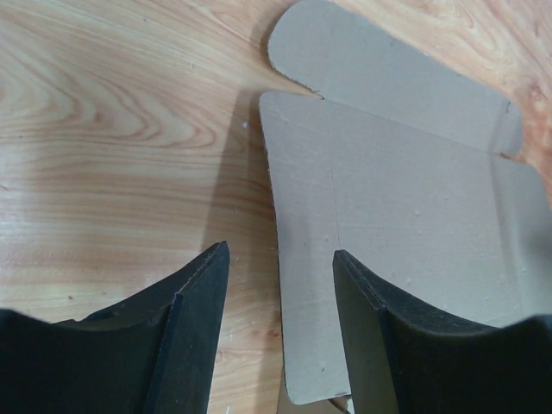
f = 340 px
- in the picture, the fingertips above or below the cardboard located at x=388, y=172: below
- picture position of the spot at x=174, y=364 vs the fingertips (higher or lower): lower
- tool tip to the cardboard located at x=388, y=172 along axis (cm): 10.0
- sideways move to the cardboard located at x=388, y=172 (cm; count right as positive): +7.7
